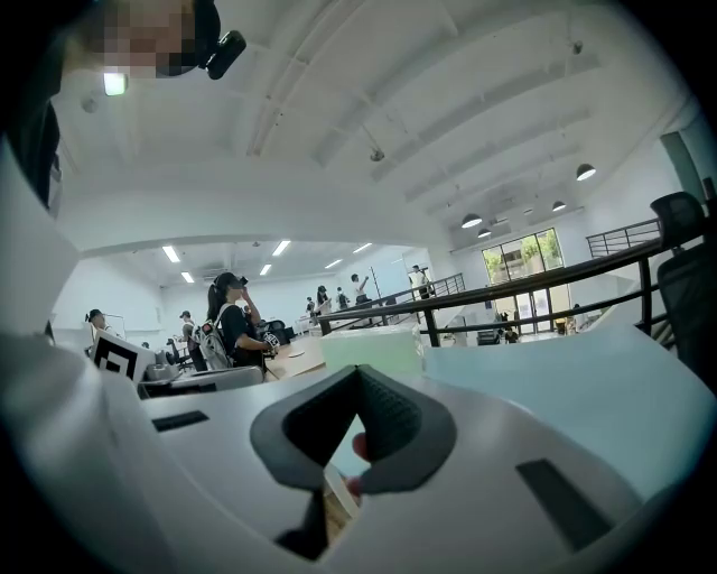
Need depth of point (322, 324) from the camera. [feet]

7.1

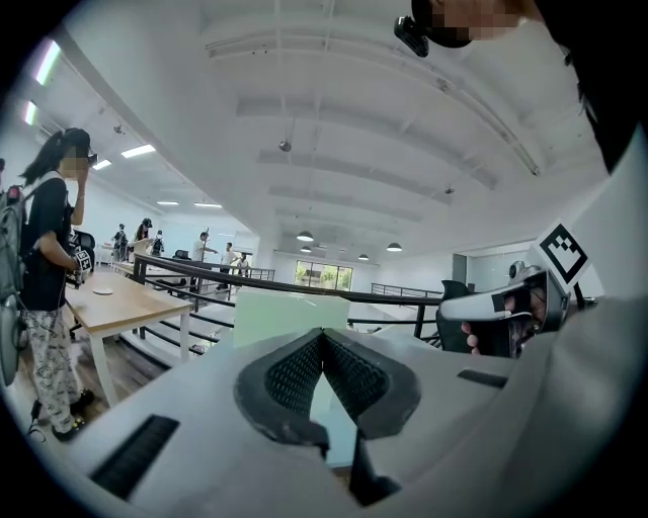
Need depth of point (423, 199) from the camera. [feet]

13.3

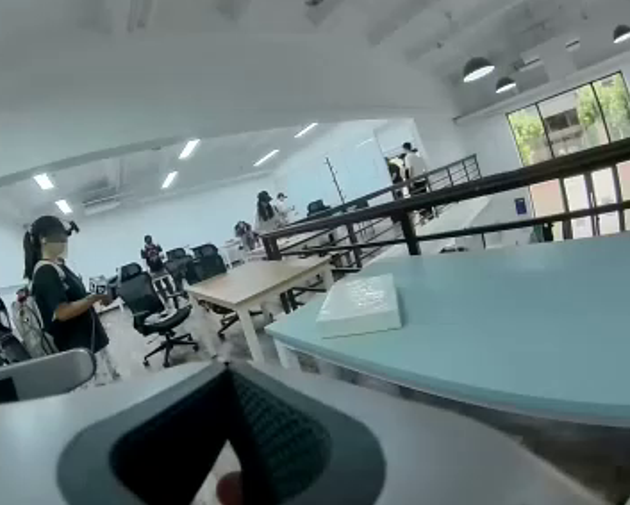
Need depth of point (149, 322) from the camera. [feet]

8.2

